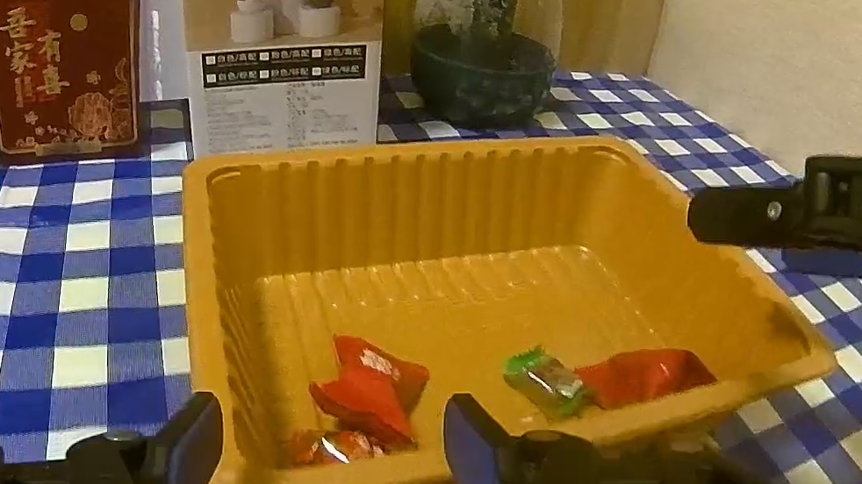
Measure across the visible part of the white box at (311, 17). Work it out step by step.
True span ~ 13.1 cm
Edges: (184, 24), (383, 14)
Span in pixels = sqrt((383 - 184)**2 + (24 - 14)**2) = 199 px
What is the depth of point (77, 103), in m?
0.435
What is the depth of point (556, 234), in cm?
39.9
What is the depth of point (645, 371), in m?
0.264
